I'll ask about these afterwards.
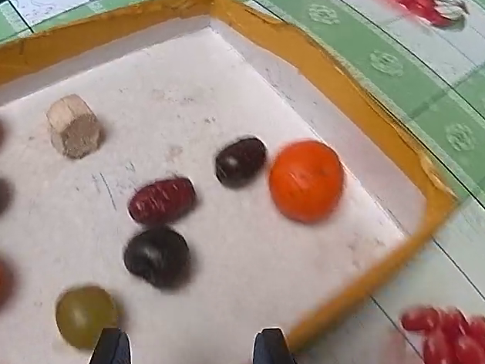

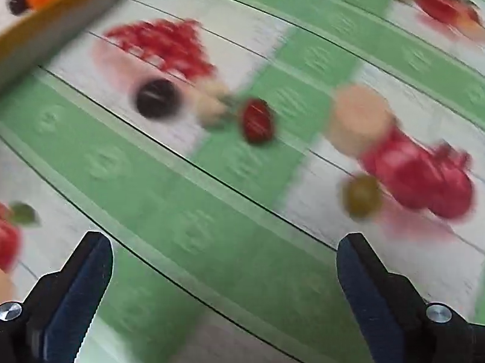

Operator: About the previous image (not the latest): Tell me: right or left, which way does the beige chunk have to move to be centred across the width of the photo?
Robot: Right
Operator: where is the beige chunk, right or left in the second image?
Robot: Right
